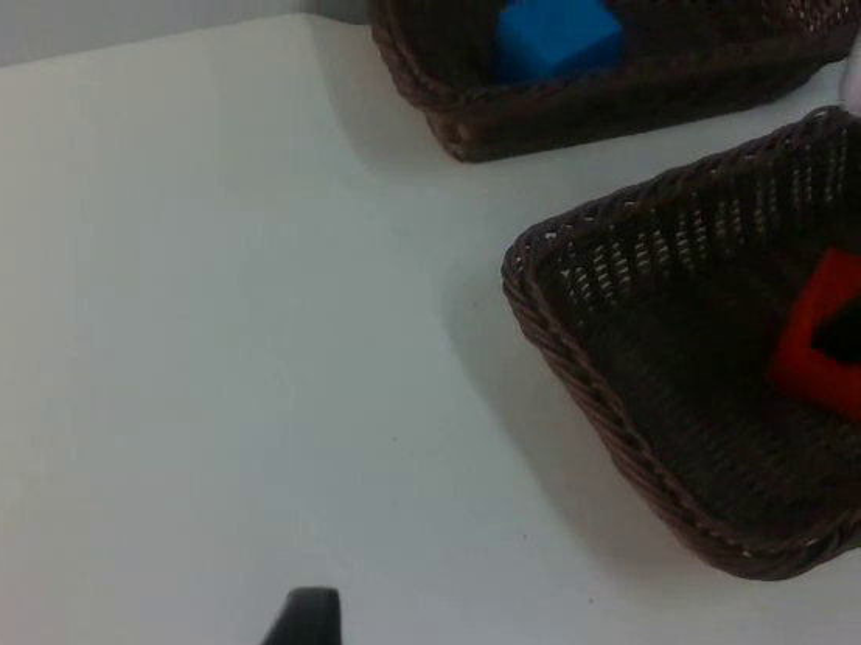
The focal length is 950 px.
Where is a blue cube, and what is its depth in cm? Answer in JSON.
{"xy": [558, 34], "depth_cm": 52.5}
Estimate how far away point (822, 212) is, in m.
0.52
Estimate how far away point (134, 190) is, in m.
0.56
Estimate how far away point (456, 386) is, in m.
0.48
